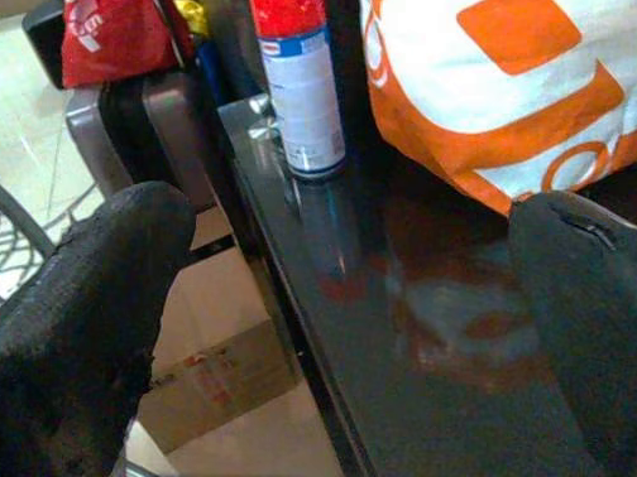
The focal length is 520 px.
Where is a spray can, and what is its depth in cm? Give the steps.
Pixel: (296, 61)
Endpoints: (264, 71), (331, 59)
Span in the image = √((331 - 264)² + (71 - 59)²) = 68 px
True span ≈ 5.9 cm
Depth = focal length × true span / span in the image = 520 × 5.9 / 68 = 45.1 cm
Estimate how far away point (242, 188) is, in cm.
58.1
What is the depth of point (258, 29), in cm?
42.9
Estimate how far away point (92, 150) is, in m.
1.01
